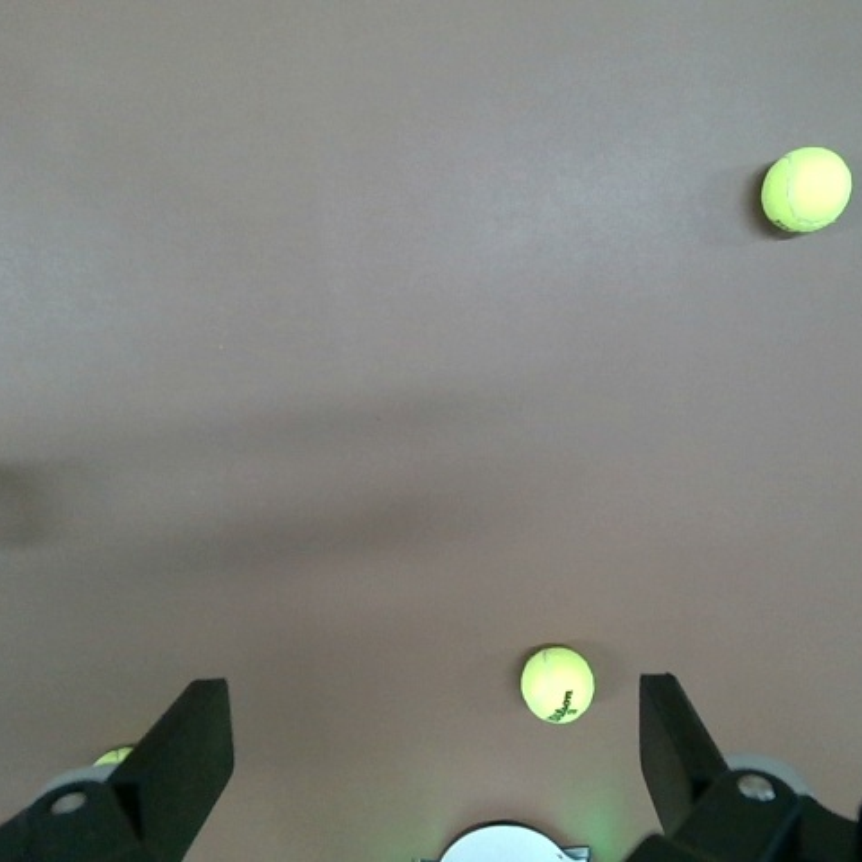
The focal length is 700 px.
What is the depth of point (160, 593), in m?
0.677
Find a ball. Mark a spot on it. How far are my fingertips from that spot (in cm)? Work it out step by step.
Where the fingertips would meet: at (436, 686), depth: about 16.4 cm
Ball: at (807, 187), depth: about 53.8 cm
Ahead = object depth - fingertip depth = 53.8 - 16.4 = 37.4 cm
Right of the fingertips: about 26.4 cm
Down from the fingertips: about -25.2 cm
Total distance = sqrt(ahead^2 + right^2 + down^2) = sqrt(37.4^2 + 26.4^2 + (-25.2)^2) = 52.3 cm
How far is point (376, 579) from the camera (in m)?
0.670
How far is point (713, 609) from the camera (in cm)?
67.1
